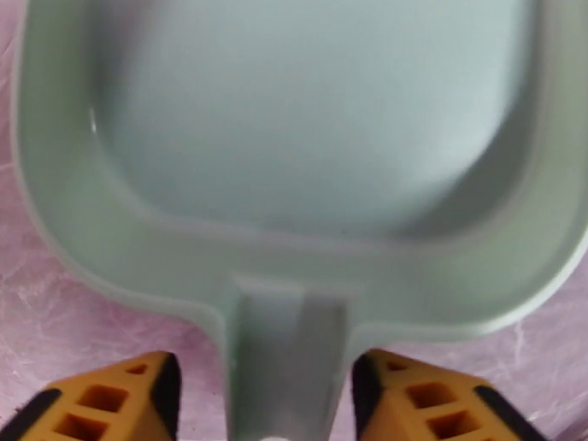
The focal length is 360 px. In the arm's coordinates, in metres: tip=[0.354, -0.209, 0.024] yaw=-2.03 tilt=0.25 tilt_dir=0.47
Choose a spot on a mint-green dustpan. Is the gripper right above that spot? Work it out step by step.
Mint-green dustpan: pixel (320, 93)
Spot straight below the gripper: (277, 365)
Gap right in the picture ≈ 0.006 m
Gap up in the picture ≈ 0.069 m
Picture right, in the arm's axes = (cos(yaw), sin(yaw)) = (cos(-2.03), sin(-2.03)) = (-0.443, -0.896)
Picture up, in the arm's axes = (-sin(yaw), cos(yaw)) = (0.896, -0.443)
Move = gap right × picture right + gap up × picture up = 0.006 × (-0.443, -0.896) + 0.069 × (0.896, -0.443) = (0.059, -0.036) m
Goal = tip + move = (0.354, -0.209) + (0.059, -0.036) = (0.413, -0.245) m
Distance to move = √(0.059² + (-0.036)²) = 0.069 m
Lined up (within 0.02 m)? 0.069 ≥ 0.02, so no
